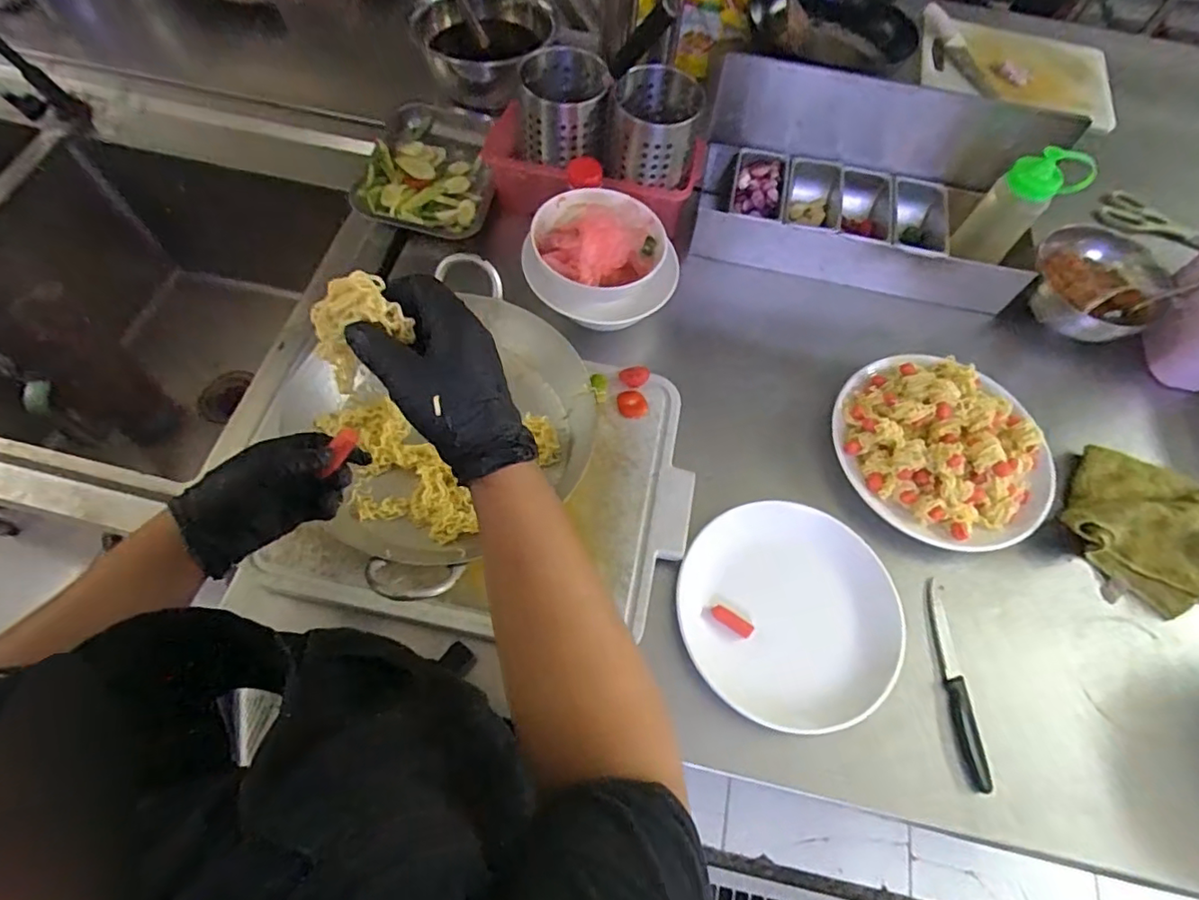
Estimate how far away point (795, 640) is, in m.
0.60
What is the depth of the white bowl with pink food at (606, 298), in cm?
72.6
